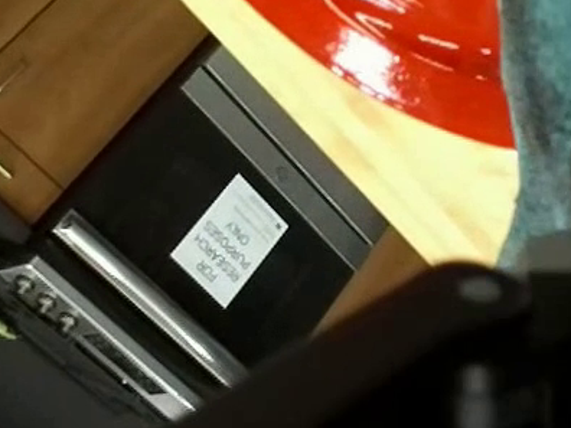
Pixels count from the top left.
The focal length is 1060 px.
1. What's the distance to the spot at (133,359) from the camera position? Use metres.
2.64
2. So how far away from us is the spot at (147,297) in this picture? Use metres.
2.62
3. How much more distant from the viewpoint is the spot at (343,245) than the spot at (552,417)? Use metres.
2.83
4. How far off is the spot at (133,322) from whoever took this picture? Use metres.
2.65
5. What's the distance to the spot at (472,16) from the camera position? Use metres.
0.43
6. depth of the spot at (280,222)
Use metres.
2.86
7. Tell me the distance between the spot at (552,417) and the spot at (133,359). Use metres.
2.57
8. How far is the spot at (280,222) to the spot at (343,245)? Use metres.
0.21
